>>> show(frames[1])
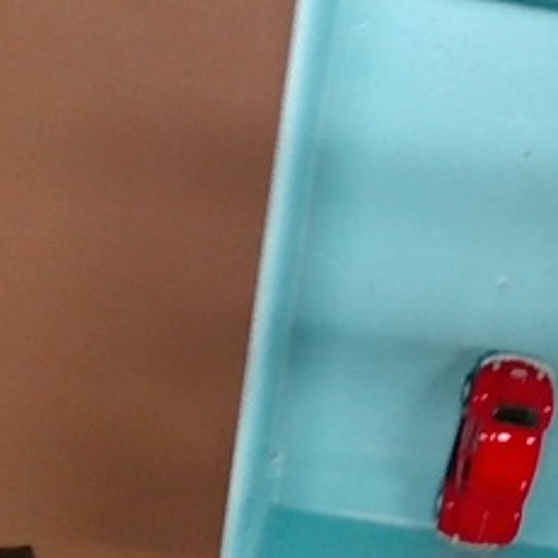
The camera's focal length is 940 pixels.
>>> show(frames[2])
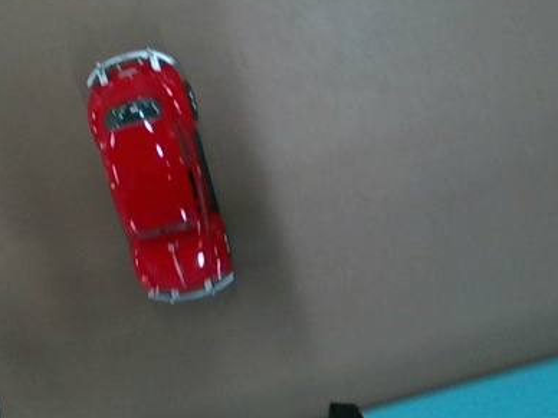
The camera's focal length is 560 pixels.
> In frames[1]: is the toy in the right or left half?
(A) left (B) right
B
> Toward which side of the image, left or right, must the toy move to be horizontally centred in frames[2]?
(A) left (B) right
B
